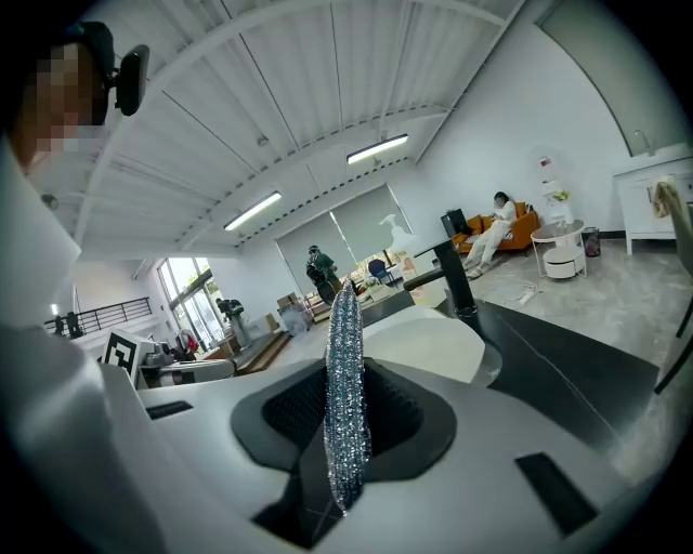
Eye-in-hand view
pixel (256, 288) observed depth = 4.02 m
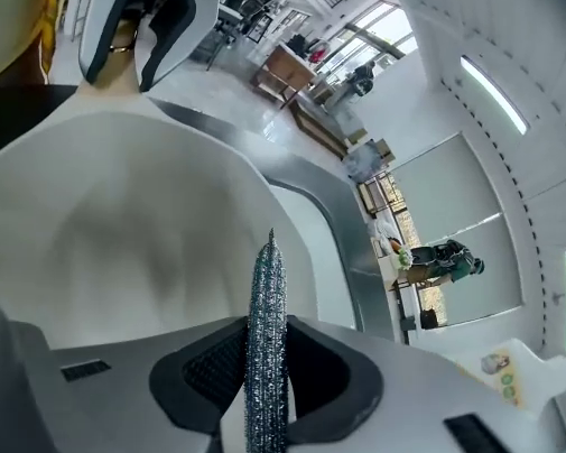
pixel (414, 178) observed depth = 2.85 m
